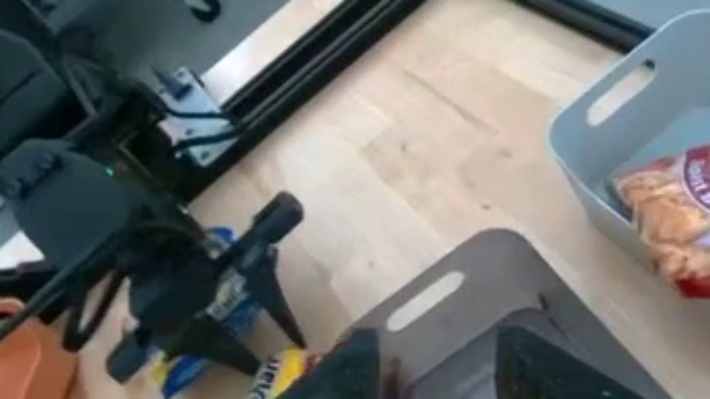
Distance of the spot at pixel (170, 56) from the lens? 105.4 inches
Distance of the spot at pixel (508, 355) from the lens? 3.8 inches
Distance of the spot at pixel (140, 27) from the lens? 116.5 inches
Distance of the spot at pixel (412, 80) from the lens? 24.9 inches
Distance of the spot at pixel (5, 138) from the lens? 17.4 inches
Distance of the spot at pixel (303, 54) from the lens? 28.0 inches
